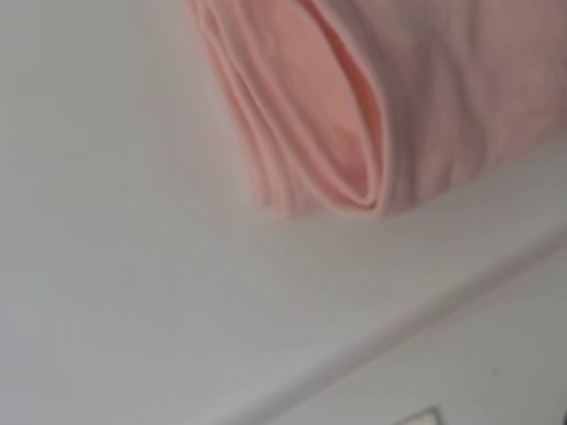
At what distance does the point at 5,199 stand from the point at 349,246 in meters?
0.126

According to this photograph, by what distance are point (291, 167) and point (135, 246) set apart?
0.200 feet

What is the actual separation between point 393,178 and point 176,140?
75 mm

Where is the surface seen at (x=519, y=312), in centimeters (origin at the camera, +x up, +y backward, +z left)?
(-3.9, -36.0, -9.1)

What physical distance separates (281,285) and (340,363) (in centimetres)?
3.7

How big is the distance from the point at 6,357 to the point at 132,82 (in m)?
0.100

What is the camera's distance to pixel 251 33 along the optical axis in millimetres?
306

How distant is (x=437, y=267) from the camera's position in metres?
0.348

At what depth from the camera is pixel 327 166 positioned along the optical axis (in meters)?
0.315

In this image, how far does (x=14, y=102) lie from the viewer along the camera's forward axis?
292 mm

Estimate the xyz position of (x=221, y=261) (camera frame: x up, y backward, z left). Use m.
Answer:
(-0.017, -0.319, 0.022)

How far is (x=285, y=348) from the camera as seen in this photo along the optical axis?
328 millimetres

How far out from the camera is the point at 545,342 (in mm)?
364

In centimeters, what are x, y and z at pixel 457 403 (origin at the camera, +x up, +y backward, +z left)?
(-7.3, -35.3, -6.6)

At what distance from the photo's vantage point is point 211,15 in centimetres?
30.9

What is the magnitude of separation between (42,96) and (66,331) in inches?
3.10

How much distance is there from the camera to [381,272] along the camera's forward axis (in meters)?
0.342

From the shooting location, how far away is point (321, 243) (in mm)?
335
